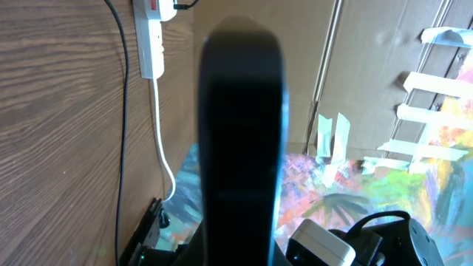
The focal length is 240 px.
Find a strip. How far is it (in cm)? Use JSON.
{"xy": [448, 36], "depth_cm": 73.0}
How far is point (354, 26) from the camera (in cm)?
74.0
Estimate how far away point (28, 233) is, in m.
0.232
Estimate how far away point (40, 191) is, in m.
0.240
